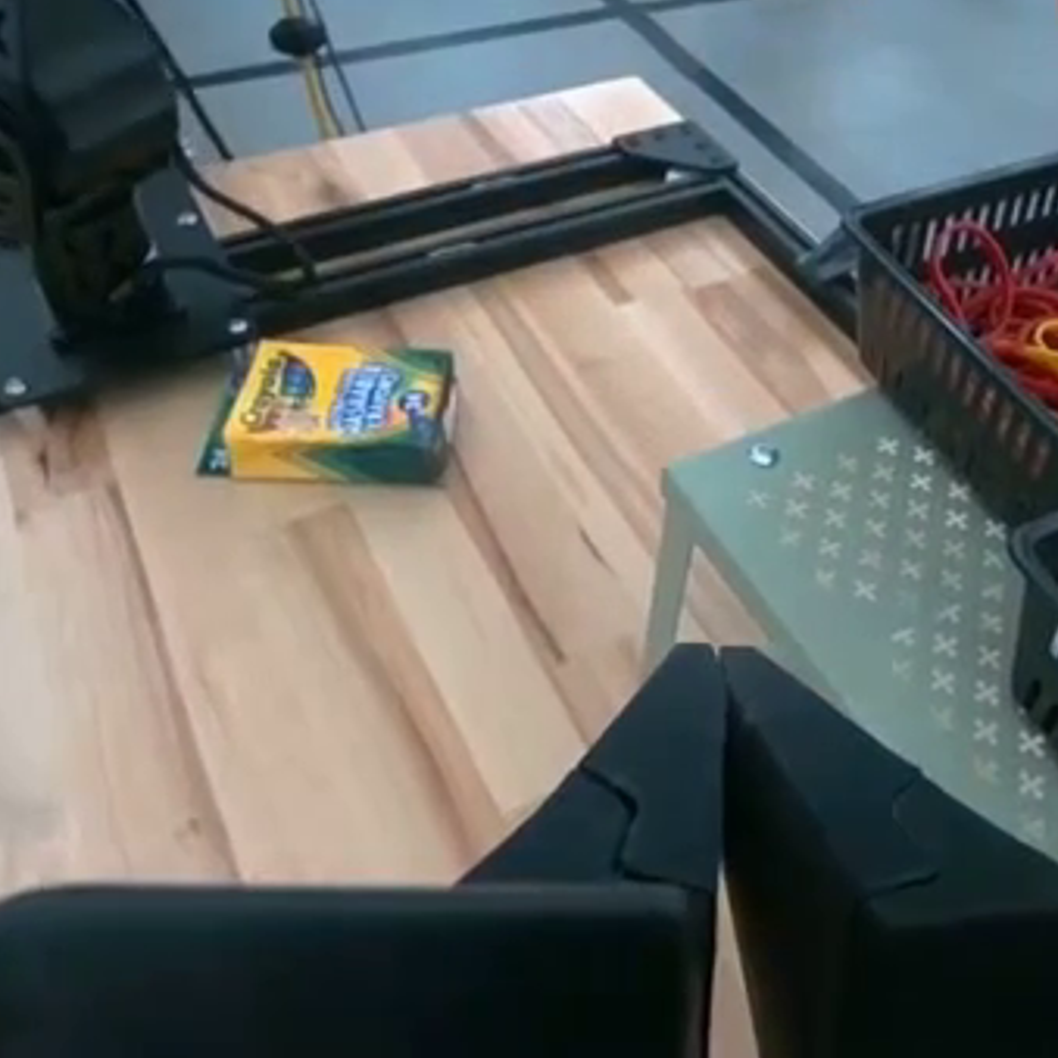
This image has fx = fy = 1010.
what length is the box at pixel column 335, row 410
about 108 millimetres
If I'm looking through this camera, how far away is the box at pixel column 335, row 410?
about 484 millimetres
